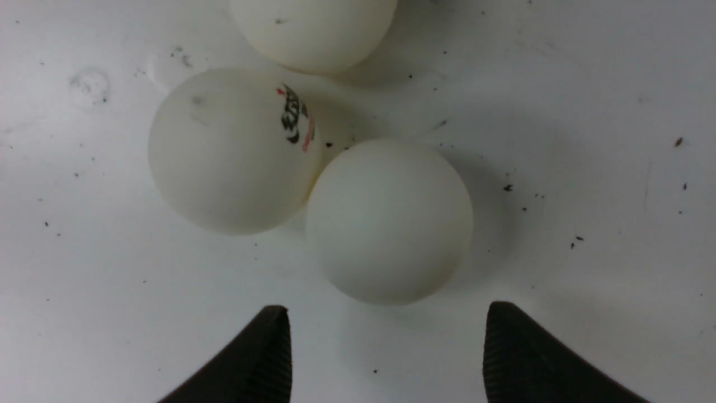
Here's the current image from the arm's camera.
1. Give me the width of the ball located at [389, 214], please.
My estimate is 1.5 in.
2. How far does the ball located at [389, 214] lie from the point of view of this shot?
4.1 in, roughly.
